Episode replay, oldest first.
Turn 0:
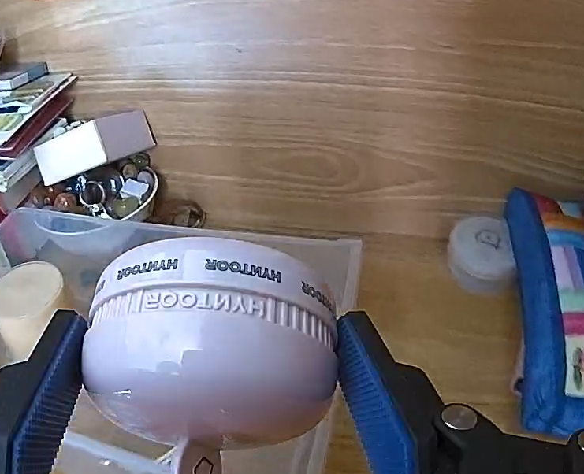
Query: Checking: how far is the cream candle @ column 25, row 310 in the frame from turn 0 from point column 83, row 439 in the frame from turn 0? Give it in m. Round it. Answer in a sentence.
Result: As the crow flies, the cream candle @ column 25, row 310 in the frame from turn 0 to point column 83, row 439 in the frame from turn 0 is 0.11 m.
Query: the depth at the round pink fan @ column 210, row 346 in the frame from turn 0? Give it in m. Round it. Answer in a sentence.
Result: Relative to the camera, the round pink fan @ column 210, row 346 in the frame from turn 0 sits at a depth of 0.09 m.
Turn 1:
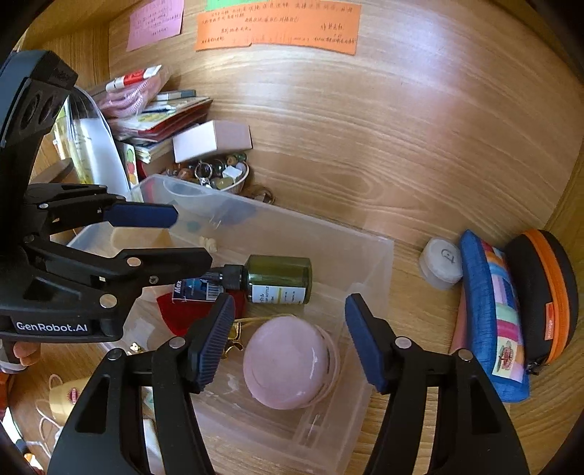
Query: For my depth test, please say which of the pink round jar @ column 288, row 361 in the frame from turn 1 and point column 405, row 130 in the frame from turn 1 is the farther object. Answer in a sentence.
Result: For the pink round jar @ column 288, row 361 in the frame from turn 1 versus point column 405, row 130 in the frame from turn 1, the deeper object is point column 405, row 130 in the frame from turn 1.
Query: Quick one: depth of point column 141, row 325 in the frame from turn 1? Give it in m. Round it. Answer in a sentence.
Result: The camera depth at point column 141, row 325 in the frame from turn 1 is 0.17 m.
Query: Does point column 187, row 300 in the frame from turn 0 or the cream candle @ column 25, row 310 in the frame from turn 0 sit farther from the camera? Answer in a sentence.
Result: Of point column 187, row 300 in the frame from turn 0 and the cream candle @ column 25, row 310 in the frame from turn 0, the one with the larger depth is the cream candle @ column 25, row 310 in the frame from turn 0.
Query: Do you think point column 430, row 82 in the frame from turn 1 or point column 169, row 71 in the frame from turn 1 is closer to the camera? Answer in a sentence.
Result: Comparing point column 430, row 82 in the frame from turn 1 and point column 169, row 71 in the frame from turn 1, the smaller distance from the camera belongs to point column 430, row 82 in the frame from turn 1.
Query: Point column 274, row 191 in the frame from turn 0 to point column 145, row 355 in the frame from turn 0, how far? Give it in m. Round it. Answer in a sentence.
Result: A straight line from point column 274, row 191 in the frame from turn 0 to point column 145, row 355 in the frame from turn 0 would be 0.33 m long.
